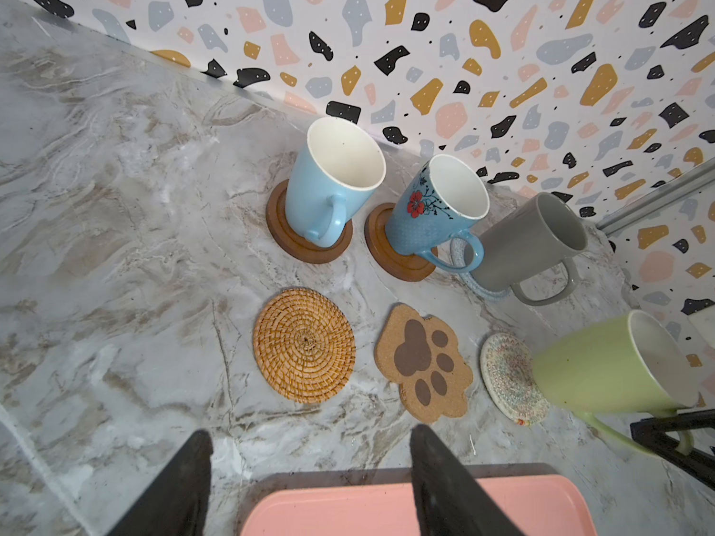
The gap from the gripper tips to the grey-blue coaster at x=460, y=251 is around 434 mm.
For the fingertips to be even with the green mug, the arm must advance 157 mm.
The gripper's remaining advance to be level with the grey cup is 282 mm.
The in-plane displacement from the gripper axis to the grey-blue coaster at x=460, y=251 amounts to 218 mm to the right and 110 mm down.
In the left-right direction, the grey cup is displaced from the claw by 264 mm to the right.
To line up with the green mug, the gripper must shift right.
